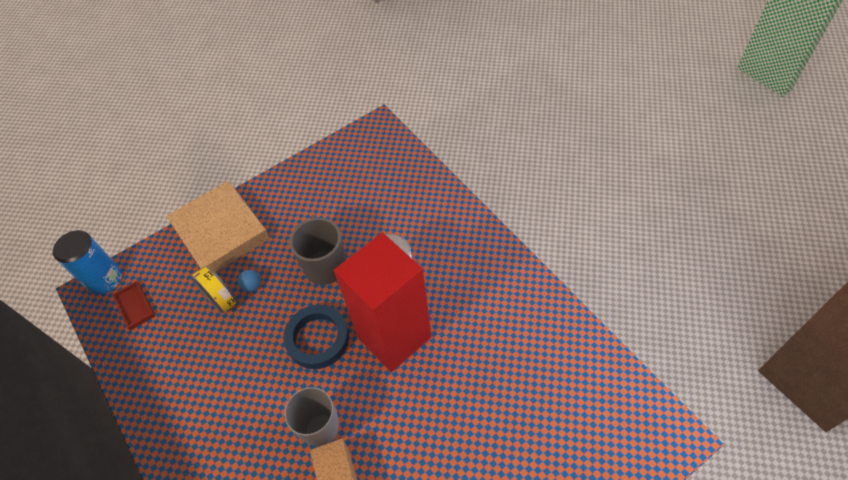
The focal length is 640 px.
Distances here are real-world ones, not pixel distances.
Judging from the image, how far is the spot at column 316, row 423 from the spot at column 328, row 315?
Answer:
18.1 cm.
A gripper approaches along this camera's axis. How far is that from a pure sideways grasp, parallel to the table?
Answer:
57 degrees.
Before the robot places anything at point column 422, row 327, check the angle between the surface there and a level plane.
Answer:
90 degrees.
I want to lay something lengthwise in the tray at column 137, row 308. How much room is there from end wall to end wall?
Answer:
7.5 cm.
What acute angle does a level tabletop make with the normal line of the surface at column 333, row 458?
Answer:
90 degrees.
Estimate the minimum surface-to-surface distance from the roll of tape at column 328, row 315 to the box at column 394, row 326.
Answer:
1.5 cm.
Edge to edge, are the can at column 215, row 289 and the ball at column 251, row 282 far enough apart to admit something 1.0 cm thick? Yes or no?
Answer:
Yes.
